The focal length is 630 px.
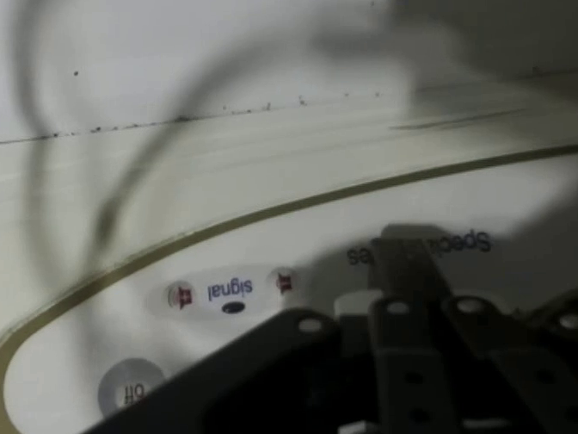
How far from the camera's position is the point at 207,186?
0.616 feet

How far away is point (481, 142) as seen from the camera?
192 millimetres

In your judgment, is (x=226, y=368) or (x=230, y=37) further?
(x=230, y=37)

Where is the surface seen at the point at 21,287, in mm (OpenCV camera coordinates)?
(-75, 20, 178)

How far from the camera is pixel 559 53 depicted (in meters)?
0.194

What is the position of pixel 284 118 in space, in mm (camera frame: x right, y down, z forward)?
(-1, -31, 195)

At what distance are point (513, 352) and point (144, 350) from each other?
0.103m

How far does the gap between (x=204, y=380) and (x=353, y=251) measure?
0.085 m

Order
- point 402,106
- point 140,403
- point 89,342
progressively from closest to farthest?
point 140,403
point 89,342
point 402,106

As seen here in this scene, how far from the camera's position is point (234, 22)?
0.172 meters

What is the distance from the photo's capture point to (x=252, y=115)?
19.6 cm

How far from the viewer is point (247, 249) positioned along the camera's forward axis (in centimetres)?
18.1

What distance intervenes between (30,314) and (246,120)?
3.31 inches

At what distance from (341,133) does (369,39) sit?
3.0 cm

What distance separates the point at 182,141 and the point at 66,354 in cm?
6.9

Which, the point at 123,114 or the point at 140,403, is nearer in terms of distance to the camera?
the point at 140,403

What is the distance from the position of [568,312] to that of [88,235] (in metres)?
0.128

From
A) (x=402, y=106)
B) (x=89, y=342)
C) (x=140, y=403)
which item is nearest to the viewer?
(x=140, y=403)

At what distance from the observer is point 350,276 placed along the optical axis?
0.586 feet

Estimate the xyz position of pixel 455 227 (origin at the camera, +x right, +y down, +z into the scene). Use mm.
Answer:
(48, 3, 183)

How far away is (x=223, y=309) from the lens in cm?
17.6

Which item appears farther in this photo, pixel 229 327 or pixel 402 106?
pixel 402 106

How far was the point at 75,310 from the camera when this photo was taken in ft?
0.577
